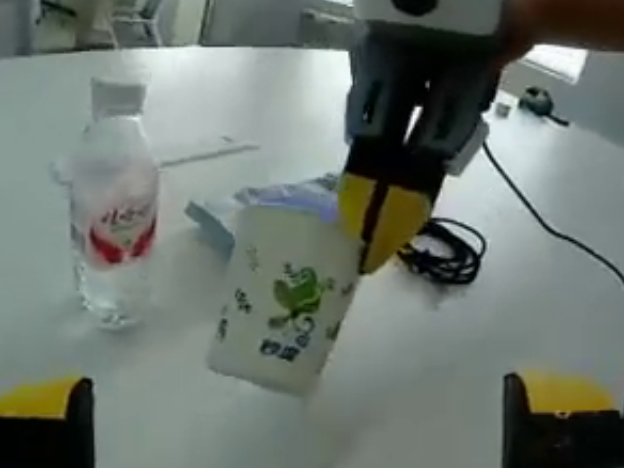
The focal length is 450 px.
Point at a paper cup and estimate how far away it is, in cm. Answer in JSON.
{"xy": [293, 263], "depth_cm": 20.1}
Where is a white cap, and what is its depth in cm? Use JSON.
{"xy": [118, 97], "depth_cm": 23.6}
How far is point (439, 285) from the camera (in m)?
0.435
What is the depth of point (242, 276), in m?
0.205
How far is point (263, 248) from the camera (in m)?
0.206
